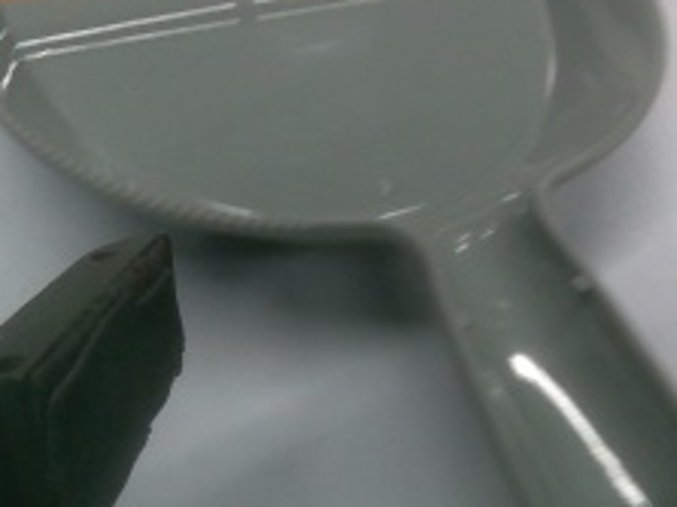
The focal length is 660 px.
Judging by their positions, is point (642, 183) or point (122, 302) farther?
point (642, 183)

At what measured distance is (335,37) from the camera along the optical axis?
0.658ft

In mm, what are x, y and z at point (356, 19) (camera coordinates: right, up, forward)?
(6, 74, 205)

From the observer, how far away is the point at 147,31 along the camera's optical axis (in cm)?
19.9

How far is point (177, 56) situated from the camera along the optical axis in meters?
0.194

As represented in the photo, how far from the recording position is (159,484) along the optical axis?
0.423 feet

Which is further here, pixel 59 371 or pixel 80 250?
pixel 80 250

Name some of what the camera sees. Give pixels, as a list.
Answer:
- dustpan handle [581, 420]

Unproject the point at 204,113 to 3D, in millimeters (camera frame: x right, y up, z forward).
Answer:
(-36, 39, 182)

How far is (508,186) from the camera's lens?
0.527ft

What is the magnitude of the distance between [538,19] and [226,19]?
0.328 ft

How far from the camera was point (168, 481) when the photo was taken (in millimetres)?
129

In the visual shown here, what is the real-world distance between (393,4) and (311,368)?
12.7 centimetres

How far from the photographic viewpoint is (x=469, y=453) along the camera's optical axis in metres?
0.131

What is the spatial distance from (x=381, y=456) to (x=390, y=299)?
0.117ft

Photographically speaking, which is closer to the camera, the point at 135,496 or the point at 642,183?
the point at 135,496

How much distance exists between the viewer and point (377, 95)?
0.187 m

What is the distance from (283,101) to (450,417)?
9.9 centimetres
